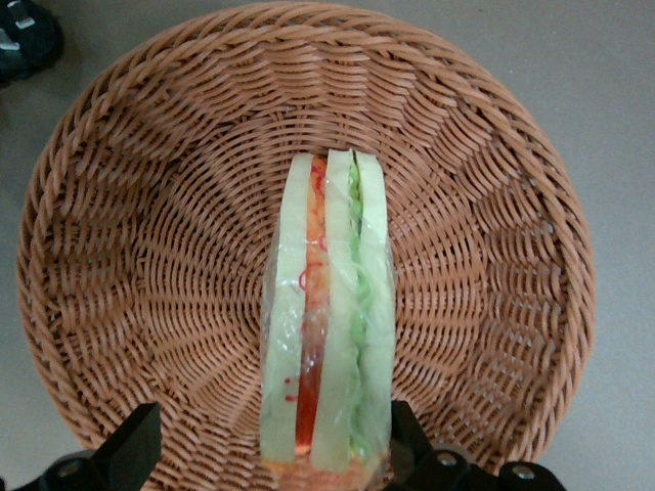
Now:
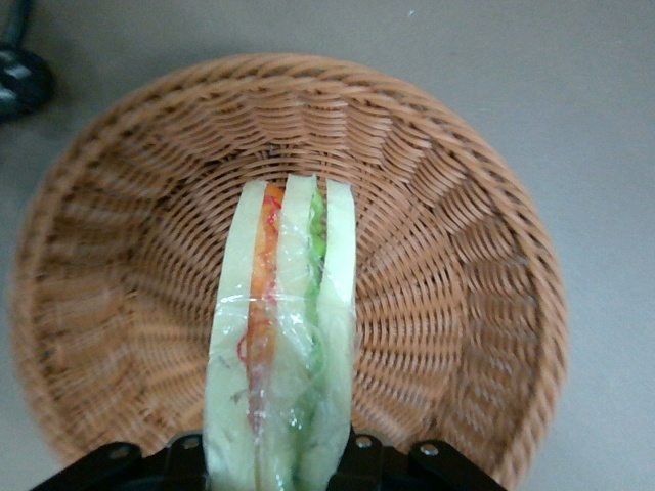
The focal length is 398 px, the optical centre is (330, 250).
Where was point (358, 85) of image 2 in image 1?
[381, 35]
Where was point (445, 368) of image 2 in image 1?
[462, 344]
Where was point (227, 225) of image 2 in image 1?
[240, 190]
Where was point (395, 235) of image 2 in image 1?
[414, 203]
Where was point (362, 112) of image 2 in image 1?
[385, 66]
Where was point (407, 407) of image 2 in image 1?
[422, 384]
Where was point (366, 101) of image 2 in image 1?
[390, 54]
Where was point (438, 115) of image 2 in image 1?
[465, 69]
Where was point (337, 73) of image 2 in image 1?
[358, 23]
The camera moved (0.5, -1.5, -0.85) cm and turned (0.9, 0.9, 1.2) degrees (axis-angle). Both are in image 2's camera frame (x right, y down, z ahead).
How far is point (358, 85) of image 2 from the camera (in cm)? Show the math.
In image 1: (381, 35)
Lens distortion: small
Corrected for the turn = (381, 35) rotated by (-0.9, -0.9, -1.2) degrees = (370, 42)
Parallax in y = 42 - 85 = -43 px
Pixels from centre = 42 - 250 = -208 px
Depth = (focal length * move down - pixels from centre * move ahead) / parallax = (398 * (-1.5) - (-208) * (-0.85)) / (-43) = (-597 - 176.8) / (-43) = -773.8 / (-43) = 18.0 cm
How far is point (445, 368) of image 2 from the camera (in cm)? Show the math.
In image 1: (462, 344)
Lens distortion: small
Corrected for the turn = (462, 344) rotated by (-0.9, -0.9, -1.2) degrees = (458, 347)
Parallax in y = 347 - 368 = -21 px
Pixels from centre = 347 - 250 = 97 px
Depth = (focal length * move down - pixels from centre * move ahead) / parallax = (398 * (-1.5) - 97 * (-0.85)) / (-21) = (-597 - (-82.45)) / (-21) = -514.55 / (-21) = 24.5 cm
